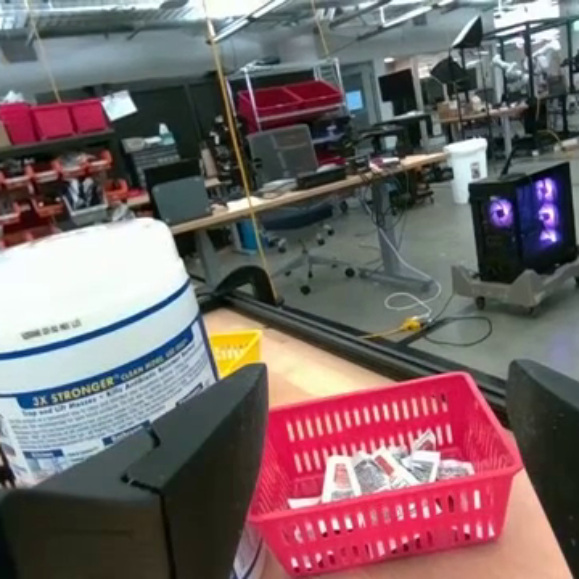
For alignment with the yellow tray at (234, 344), the direction of travel is left.
To grasp the red tray at (330, 537), the jaws have to slide left.
Ignoring sideways offset, the red tray at (330, 537) is ahead of the fingertips along the tool axis by 12.4 cm.
The gripper's remaining advance to be level with the yellow tray at (234, 344) is 38.8 cm.
